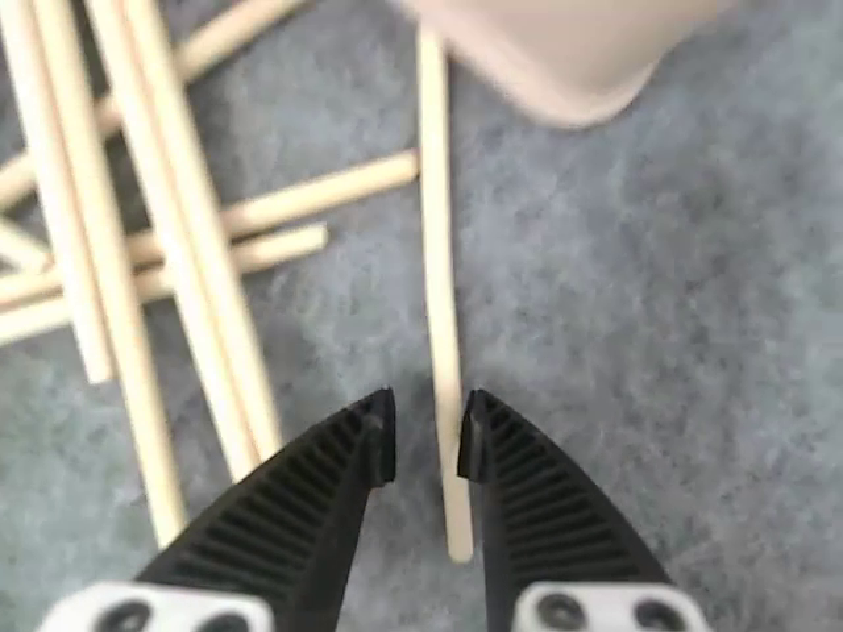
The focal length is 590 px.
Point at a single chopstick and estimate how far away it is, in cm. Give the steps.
Position in the image: (437, 291)
Edge pixels: (428, 31), (457, 562)
Apparent size = √((457 − 428)² + (562 − 31)²) = 532 px
True size ≈ 11.6 cm
Distance from the camera = focal length × true size / apparent size = 590 × 11.6 / 532 = 12.9 cm
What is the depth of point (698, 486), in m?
0.145
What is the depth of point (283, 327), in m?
0.125
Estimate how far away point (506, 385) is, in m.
0.135
